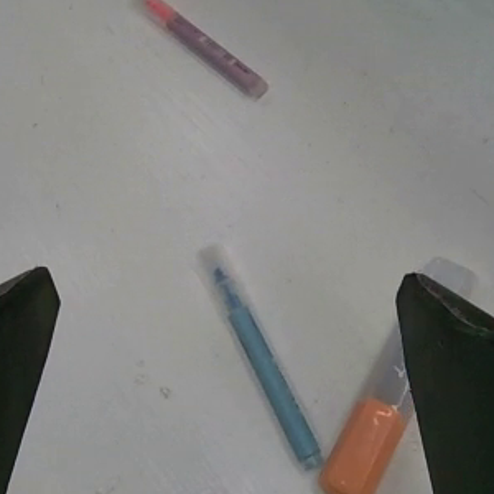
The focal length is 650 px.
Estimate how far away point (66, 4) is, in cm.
43.4
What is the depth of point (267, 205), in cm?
34.5
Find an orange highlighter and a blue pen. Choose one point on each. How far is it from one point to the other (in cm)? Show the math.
Orange highlighter: pixel (384, 414), depth ≈ 28.0 cm
Blue pen: pixel (264, 356), depth ≈ 30.8 cm
Gap across the image ≈ 5.5 cm
Depth gap = 30.8 - 28.0 = 2.8 cm
Straight-line distance = sqrt(gap across the image^2 + depth gap^2) = sqrt(5.5^2 + 2.8^2) = 6.2 cm
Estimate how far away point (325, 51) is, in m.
0.371
